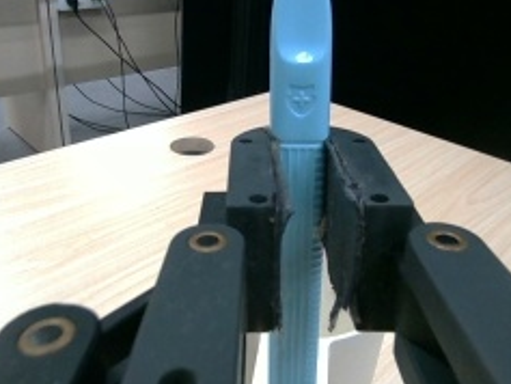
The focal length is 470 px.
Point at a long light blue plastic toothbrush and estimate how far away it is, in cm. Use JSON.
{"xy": [300, 20], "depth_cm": 9.4}
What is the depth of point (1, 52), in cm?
134.4
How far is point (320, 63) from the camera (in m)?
0.095
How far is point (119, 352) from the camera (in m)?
0.065
